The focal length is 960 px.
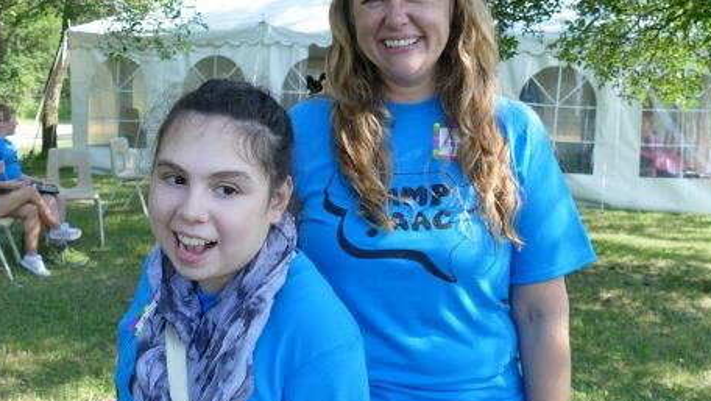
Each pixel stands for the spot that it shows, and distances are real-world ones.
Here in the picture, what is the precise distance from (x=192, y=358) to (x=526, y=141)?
669 millimetres

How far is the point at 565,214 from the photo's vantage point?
1642 mm

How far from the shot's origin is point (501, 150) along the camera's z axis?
159 cm

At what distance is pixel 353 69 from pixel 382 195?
0.79ft

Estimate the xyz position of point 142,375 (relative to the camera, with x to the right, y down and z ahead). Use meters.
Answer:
(-0.31, 0.25, 1.37)

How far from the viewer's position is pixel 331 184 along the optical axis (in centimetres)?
159

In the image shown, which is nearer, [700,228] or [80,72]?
[700,228]

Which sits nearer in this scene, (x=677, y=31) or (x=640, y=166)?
(x=677, y=31)

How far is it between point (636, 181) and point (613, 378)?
8.87 meters

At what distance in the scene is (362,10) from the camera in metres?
1.61

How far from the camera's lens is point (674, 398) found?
5.51 meters

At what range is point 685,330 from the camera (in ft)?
23.2

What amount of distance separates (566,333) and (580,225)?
0.19 m

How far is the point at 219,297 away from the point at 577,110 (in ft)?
42.9

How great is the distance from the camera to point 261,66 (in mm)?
13554

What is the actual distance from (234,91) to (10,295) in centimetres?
649

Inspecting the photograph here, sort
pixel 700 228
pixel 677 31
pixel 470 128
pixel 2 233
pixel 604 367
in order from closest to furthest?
pixel 470 128
pixel 604 367
pixel 677 31
pixel 2 233
pixel 700 228

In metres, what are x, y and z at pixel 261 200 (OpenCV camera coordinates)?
(-0.14, 0.00, 1.37)

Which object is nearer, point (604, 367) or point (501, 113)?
point (501, 113)

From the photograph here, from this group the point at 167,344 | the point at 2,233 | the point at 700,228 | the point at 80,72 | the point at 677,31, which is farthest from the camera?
the point at 80,72

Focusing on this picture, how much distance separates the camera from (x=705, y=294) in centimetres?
835

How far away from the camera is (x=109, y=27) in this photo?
521 inches

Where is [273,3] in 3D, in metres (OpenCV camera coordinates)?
(-1.24, -2.96, 14.53)
